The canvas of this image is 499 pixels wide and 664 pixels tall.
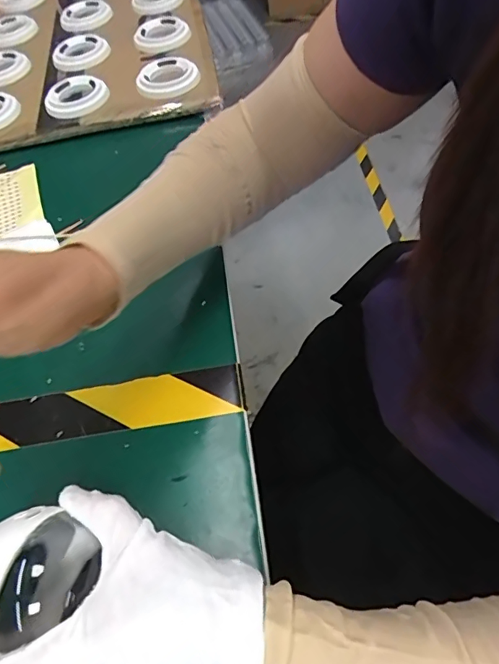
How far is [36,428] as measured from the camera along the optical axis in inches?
13.23

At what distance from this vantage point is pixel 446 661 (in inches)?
8.58

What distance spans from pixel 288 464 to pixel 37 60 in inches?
24.47

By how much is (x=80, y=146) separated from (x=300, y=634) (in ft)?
1.710

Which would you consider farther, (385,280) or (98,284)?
(385,280)

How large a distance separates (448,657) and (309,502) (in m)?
0.275

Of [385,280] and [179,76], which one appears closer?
[385,280]

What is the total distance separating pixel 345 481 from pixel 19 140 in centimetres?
52.0

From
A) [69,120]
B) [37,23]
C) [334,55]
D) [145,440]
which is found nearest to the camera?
[334,55]

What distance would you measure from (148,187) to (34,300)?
0.430ft

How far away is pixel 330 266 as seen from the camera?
61.58 inches

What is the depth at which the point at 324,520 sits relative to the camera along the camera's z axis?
484 mm

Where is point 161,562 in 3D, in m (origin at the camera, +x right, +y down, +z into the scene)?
(-0.041, 0.108, 0.226)

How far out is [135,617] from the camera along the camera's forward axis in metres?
0.207

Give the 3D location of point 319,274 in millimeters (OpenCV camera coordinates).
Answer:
(222, -182, 1542)

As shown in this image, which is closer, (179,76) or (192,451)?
(192,451)

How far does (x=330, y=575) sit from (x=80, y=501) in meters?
0.300

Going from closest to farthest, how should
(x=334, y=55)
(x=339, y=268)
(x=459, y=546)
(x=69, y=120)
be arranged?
(x=334, y=55)
(x=459, y=546)
(x=69, y=120)
(x=339, y=268)

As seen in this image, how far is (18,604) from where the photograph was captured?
0.217 meters

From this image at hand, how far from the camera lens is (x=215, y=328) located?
1.214 ft

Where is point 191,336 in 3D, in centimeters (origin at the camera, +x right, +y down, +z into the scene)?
(-4.5, 0.3, 37.7)

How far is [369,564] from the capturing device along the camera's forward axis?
0.455 metres

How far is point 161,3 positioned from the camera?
2.290ft
